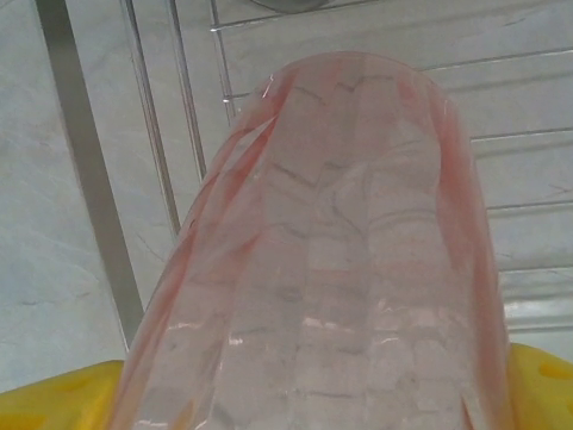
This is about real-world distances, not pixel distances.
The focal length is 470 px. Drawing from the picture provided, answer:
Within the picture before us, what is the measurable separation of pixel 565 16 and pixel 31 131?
10.32 inches

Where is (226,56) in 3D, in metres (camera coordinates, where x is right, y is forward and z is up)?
(-0.028, 0.220, 0.075)

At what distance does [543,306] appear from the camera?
0.232 metres

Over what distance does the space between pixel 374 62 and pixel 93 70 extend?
139 mm

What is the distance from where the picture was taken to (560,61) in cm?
19.7

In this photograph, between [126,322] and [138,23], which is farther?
[126,322]

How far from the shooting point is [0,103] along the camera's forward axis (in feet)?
0.808

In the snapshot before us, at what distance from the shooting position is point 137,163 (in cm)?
24.4

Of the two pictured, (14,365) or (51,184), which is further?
(14,365)

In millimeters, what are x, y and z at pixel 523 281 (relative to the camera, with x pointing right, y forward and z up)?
(118, 229, -33)

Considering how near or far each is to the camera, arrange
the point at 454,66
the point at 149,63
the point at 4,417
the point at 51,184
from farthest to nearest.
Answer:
1. the point at 51,184
2. the point at 149,63
3. the point at 454,66
4. the point at 4,417

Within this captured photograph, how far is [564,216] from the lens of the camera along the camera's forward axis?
0.216 metres

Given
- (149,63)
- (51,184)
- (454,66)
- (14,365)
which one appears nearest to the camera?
(454,66)

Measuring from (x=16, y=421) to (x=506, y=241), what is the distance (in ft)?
0.701

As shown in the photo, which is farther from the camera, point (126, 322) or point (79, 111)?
point (126, 322)

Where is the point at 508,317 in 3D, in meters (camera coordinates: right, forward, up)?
(0.113, 0.237, -0.052)

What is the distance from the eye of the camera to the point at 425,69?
0.208 m

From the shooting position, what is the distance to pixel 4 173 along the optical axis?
0.259 meters

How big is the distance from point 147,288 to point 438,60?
193 millimetres

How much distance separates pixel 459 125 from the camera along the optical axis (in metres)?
0.205

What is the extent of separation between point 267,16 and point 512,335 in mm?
199

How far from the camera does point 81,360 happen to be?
29.0cm

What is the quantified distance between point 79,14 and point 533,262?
252 millimetres
